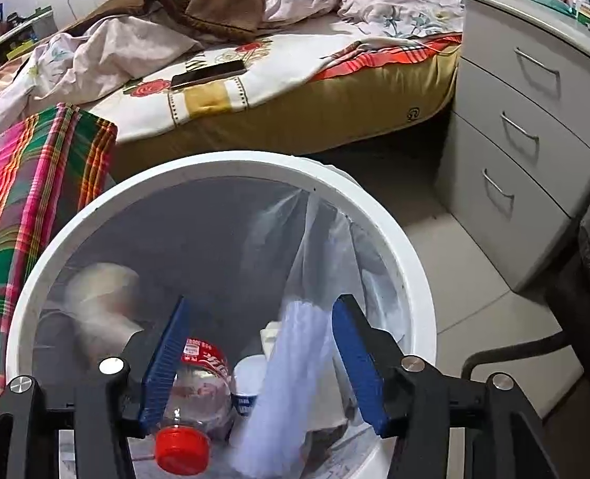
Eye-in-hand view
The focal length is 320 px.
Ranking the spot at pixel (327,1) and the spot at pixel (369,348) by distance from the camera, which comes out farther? the spot at pixel (327,1)
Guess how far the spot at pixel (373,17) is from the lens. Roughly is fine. approximately 65 cm
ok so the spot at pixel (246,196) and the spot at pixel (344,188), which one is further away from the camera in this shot the spot at pixel (246,196)
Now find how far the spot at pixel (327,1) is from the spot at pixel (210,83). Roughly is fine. approximately 38 cm
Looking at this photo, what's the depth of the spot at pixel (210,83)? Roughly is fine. approximately 56 cm
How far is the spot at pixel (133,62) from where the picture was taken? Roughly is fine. approximately 61 cm
